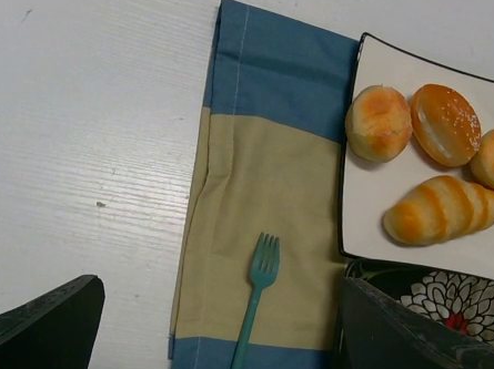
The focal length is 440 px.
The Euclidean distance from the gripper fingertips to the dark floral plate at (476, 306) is 0.370 m.
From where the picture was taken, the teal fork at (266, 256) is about 0.381 m away.
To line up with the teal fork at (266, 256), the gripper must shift right.
